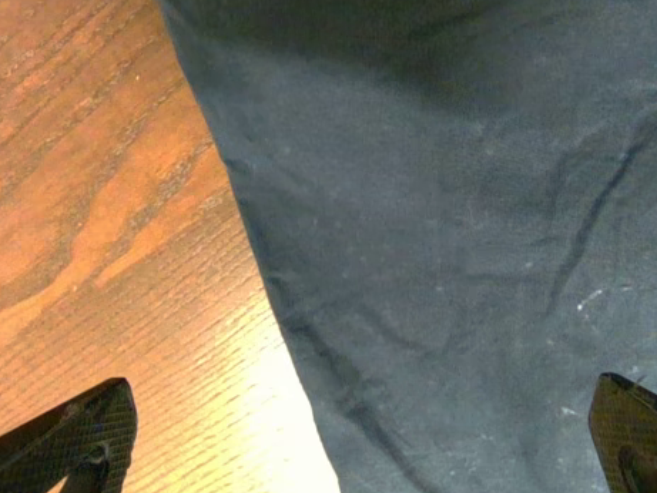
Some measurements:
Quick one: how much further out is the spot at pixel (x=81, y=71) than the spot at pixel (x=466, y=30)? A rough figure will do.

Roughly 38 millimeters.

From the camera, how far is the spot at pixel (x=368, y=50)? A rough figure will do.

Depth: 168 millimeters.

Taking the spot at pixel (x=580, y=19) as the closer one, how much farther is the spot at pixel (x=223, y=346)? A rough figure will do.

Depth difference is 78 millimeters.

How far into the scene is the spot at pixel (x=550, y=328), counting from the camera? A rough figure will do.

The spot at pixel (x=550, y=328) sits about 185 millimeters away.

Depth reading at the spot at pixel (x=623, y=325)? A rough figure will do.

The depth is 174 millimeters.

